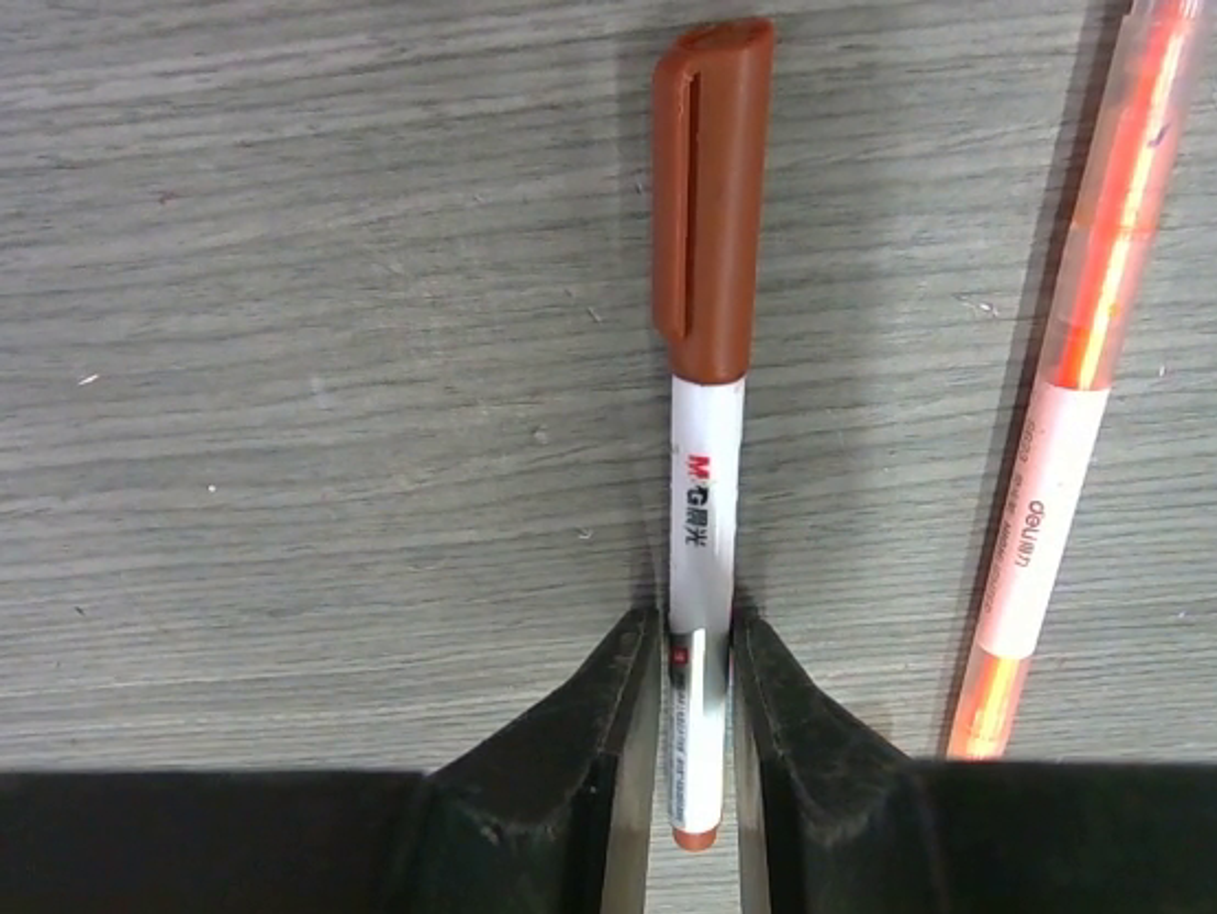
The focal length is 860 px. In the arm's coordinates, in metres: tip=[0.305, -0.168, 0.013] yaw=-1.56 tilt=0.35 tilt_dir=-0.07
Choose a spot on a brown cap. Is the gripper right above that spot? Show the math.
Brown cap: at (715, 71)
Spot straight below the gripper: (690, 629)
Gap right in the picture ≈ 0.002 m
Gap up in the picture ≈ 0.087 m
Picture right, in the arm's axes = (cos(yaw), sin(yaw)) = (cos(-1.56), sin(-1.56)) = (0.011, -1.000)
Picture up, in the arm's axes = (-sin(yaw), cos(yaw)) = (1.000, 0.011)
Move = gap right × picture right + gap up × picture up = 0.002 × (0.011, -1.000) + 0.087 × (1.000, 0.011) = (0.087, -0.001) m
Target = tip + move = (0.305, -0.168) + (0.087, -0.001) = (0.392, -0.169) m
Length of the move = √(0.087² + (-0.001)²) = 0.087 m
Lined up (within 0.02 m)? 0.087 ≥ 0.02, so no
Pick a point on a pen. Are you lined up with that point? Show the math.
Pen: at (1165, 31)
Spot straight below the gripper: (690, 629)
Gap right in the picture ≈ 0.053 m
Gap up in the picture ≈ 0.091 m
Picture right, in the arm's axes = (cos(yaw), sin(yaw)) = (cos(-1.56), sin(-1.56)) = (0.011, -1.000)
Picture up, in the arm's axes = (-sin(yaw), cos(yaw)) = (1.000, 0.011)
Move = gap right × picture right + gap up × picture up = 0.053 × (0.011, -1.000) + 0.091 × (1.000, 0.011) = (0.092, -0.052) m
Target = tip + move = (0.305, -0.168) + (0.092, -0.052) = (0.397, -0.220) m
Length of the move = √(0.092² + (-0.052)²) = 0.106 m
Lined up (within 0.02 m)? 0.106 ≥ 0.02, so no
